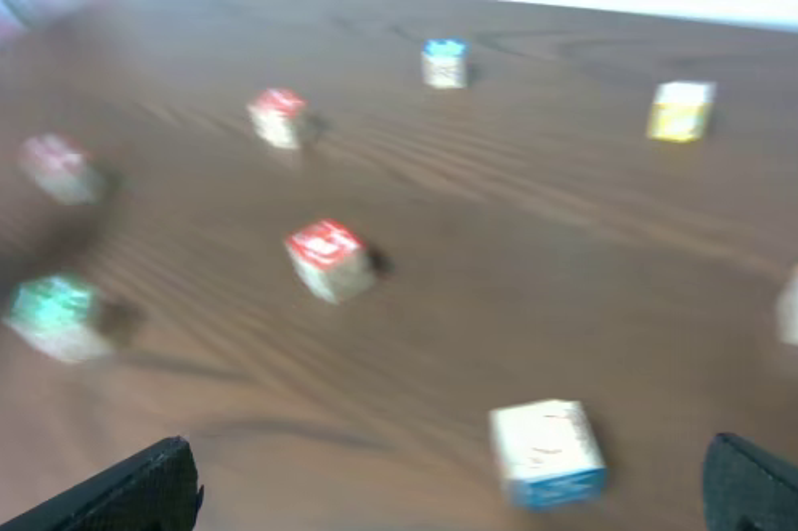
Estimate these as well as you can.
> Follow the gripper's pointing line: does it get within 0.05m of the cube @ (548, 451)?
No
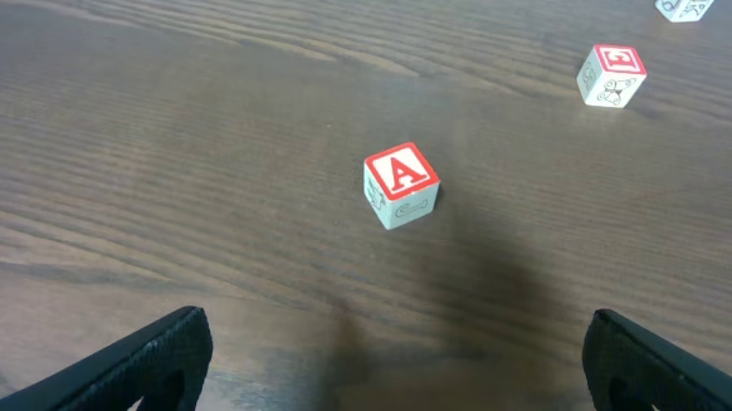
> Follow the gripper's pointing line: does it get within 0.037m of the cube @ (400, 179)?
Yes
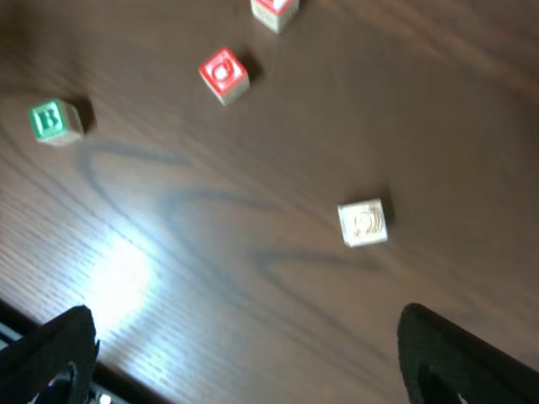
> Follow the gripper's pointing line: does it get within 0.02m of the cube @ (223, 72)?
No
